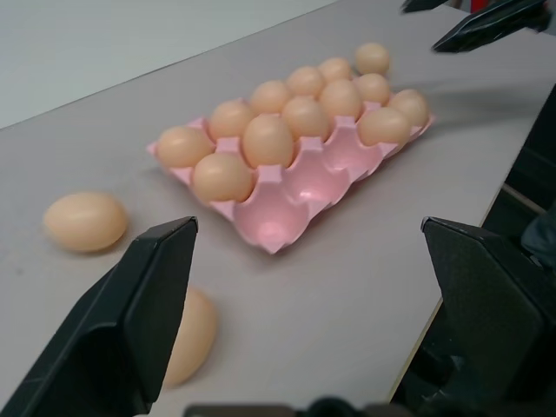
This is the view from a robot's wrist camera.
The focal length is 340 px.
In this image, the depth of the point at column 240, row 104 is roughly 0.27 m.
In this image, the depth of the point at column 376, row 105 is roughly 0.31 m.
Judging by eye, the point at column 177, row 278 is 0.09 m from the camera.
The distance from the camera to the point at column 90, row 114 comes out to 0.32 m.
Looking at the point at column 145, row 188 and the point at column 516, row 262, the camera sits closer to the point at column 516, row 262.
